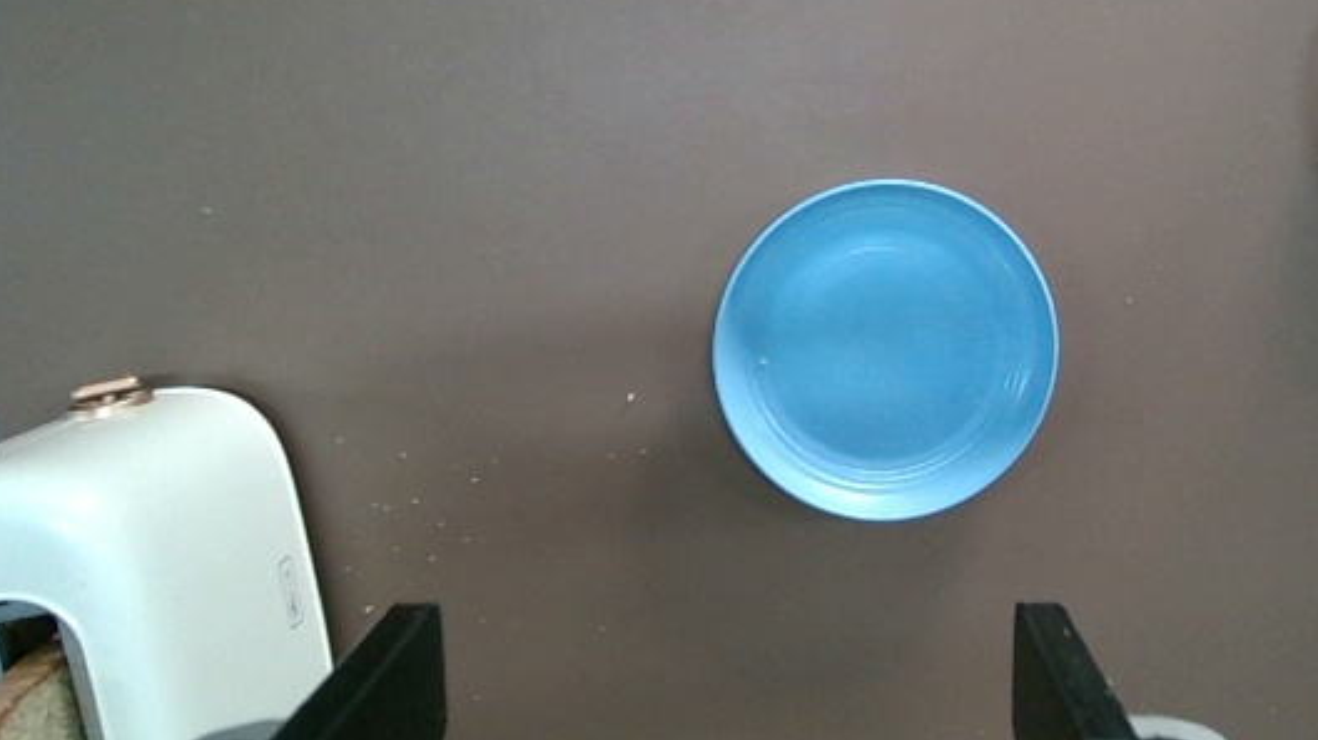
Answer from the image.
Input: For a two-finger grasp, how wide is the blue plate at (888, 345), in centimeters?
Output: 19.6
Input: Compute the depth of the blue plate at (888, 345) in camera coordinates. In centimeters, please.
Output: 56.7
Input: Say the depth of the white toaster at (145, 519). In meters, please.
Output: 0.417
